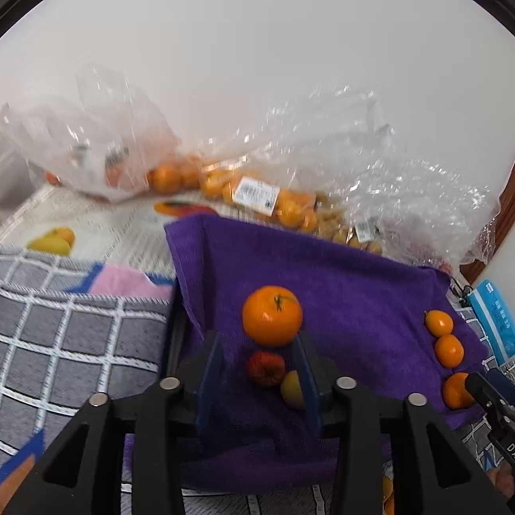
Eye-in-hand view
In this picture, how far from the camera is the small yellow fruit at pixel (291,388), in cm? 13.4 centimetres
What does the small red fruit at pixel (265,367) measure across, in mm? 25 millimetres
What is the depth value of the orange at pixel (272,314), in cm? 15.3 centimetres
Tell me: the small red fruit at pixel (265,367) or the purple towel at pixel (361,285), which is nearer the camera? The small red fruit
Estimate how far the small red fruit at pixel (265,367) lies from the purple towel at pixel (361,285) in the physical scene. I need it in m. 0.174 metres
